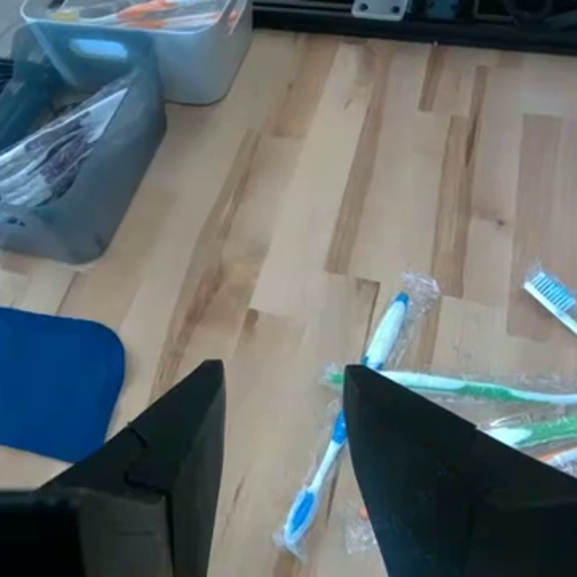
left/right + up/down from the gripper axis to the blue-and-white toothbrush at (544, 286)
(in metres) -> right 0.200 metres and down 0.061 metres
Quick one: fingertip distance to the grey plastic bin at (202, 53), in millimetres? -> approximately 402 millimetres
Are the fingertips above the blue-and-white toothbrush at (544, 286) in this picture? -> no
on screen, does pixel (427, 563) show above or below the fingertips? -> below
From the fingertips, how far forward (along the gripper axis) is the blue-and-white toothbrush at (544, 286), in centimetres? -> approximately 23.9 centimetres
